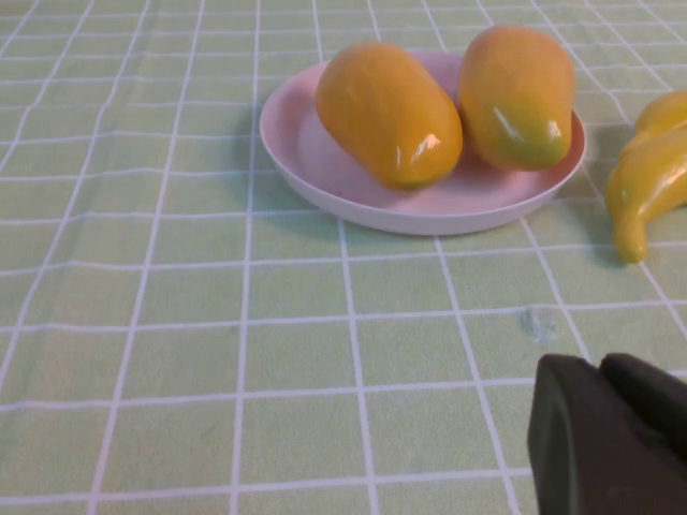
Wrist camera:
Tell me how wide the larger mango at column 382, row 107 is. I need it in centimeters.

About 6.2 cm.

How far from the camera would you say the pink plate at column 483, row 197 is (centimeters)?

About 35.4 cm.

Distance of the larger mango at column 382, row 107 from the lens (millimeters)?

About 331 mm.

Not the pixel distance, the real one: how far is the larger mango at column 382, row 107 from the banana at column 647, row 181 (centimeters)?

About 13.5 cm.

